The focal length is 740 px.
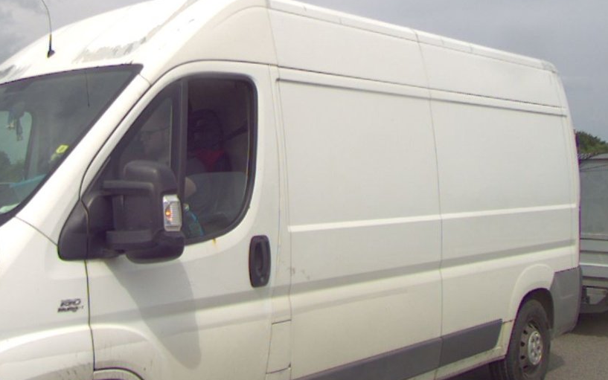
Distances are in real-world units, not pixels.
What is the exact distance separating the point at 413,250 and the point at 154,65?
185 cm

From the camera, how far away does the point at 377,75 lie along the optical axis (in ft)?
13.9

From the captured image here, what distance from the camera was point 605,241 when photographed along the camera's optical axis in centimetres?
797

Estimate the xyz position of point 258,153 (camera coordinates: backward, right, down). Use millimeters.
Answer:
(-3851, -237, -181)

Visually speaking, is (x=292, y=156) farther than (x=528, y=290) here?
No

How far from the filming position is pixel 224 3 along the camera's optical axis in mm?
3628

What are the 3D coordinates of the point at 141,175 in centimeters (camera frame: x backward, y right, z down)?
(-292, -65, -6)

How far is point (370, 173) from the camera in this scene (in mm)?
4094

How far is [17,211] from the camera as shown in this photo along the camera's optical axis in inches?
117

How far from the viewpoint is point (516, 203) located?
5.43 m

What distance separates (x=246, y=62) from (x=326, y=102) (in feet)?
2.01

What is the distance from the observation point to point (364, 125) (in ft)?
13.3

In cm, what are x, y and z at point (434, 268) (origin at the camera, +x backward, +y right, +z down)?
(-457, 73, 44)

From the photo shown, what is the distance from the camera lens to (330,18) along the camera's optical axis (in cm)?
400

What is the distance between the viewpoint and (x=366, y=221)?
4.01m

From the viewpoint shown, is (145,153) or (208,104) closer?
(145,153)

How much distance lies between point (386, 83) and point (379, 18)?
1.27 feet

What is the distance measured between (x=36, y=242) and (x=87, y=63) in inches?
57.1

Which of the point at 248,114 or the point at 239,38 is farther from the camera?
the point at 248,114

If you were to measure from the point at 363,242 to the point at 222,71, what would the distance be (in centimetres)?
122

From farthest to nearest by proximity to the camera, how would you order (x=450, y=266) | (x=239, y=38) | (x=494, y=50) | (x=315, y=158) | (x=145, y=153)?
(x=494, y=50) > (x=450, y=266) > (x=315, y=158) > (x=239, y=38) > (x=145, y=153)

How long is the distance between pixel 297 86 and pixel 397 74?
3.07ft

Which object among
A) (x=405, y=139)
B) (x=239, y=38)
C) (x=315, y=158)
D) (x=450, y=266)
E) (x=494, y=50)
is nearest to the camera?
(x=239, y=38)
